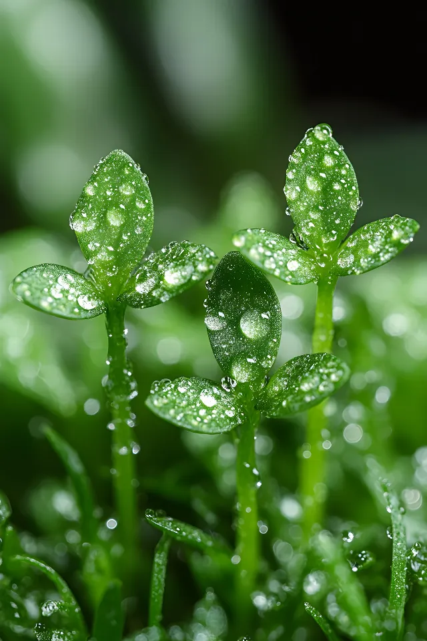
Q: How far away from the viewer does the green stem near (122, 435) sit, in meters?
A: 0.074 m.
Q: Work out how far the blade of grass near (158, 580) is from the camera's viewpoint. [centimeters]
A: 6.8 cm.
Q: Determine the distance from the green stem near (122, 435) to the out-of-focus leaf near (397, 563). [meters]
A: 0.022 m.
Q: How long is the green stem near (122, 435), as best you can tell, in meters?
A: 0.021 m.
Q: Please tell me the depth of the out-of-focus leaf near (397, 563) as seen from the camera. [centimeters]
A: 6.7 cm.
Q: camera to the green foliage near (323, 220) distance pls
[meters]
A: 0.070 m.
